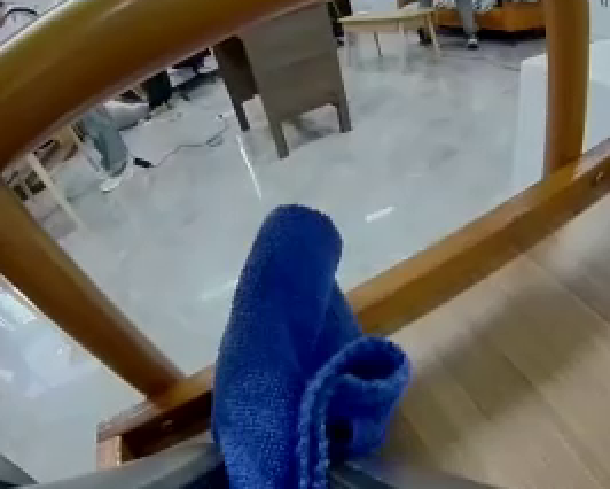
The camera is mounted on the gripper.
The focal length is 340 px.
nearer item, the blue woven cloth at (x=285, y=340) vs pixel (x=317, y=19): The blue woven cloth at (x=285, y=340)
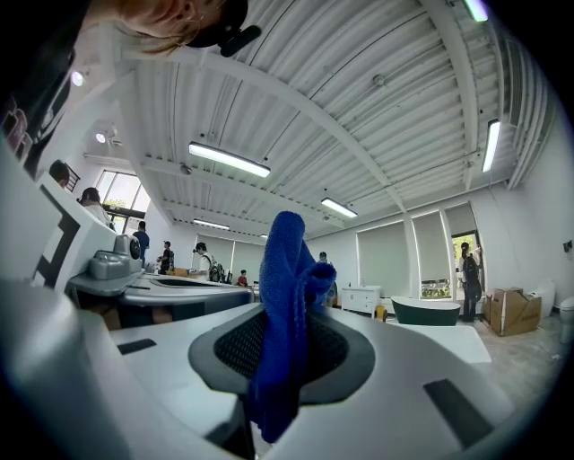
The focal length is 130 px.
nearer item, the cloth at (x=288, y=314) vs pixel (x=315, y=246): The cloth at (x=288, y=314)
